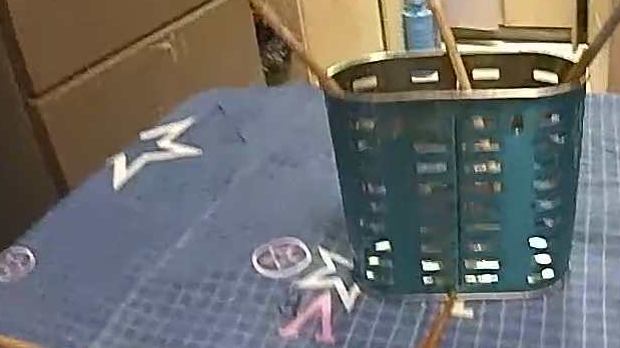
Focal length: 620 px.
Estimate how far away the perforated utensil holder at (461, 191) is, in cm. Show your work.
Physical span ≈ 14.4 cm
Edges: (337, 173), (579, 173)
Apparent span = 579 - 337 = 242 px
Distance = focal length × physical span / apparent span = 620 × 14.4 / 242 = 36.9 cm
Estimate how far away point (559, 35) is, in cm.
271.2
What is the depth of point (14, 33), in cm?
71.0
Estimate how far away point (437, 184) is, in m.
0.344
